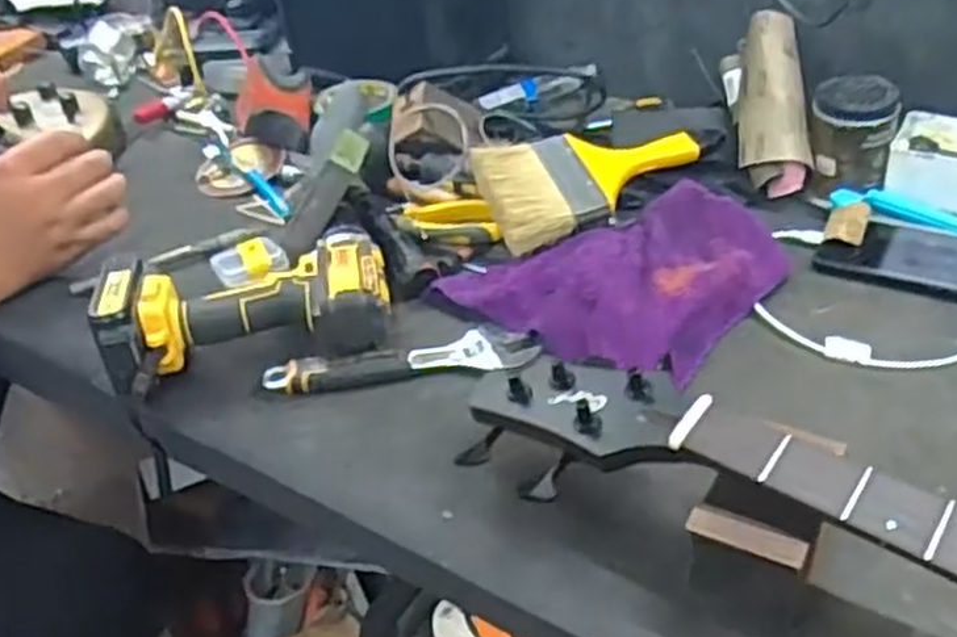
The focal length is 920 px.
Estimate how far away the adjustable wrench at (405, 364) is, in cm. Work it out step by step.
Edge pixels: (262, 376), (540, 343)
Real size across the line of sight ≈ 21.0 cm
Apparent size = √((540 − 262)² + (376 − 343)²) = 280 px
Distance from the camera = focal length × real size / apparent size = 920 × 21.0 / 280 = 69.0 cm
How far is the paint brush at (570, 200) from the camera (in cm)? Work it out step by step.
Edge pixels: (487, 205), (693, 136)
Real size across the line of sight ≈ 18.8 cm
Apparent size = √((693 − 487)² + (205 − 136)²) = 217 px
Distance from the camera = focal length × real size / apparent size = 920 × 18.8 / 217 = 79.7 cm
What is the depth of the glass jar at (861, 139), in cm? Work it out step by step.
Edge pixels: (857, 74), (856, 188)
Real size across the line of sight ≈ 9.9 cm
Apparent size = √((857 − 856)² + (188 − 74)²) = 114 px
Distance from the camera = focal length × real size / apparent size = 920 × 9.9 / 114 = 79.9 cm
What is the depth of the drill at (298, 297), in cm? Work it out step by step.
Edge pixels: (92, 335), (388, 281)
Real size across the line of sight ≈ 23.0 cm
Apparent size = √((388 − 92)² + (335 − 281)²) = 301 px
Distance from the camera = focal length × real size / apparent size = 920 × 23.0 / 301 = 70.3 cm
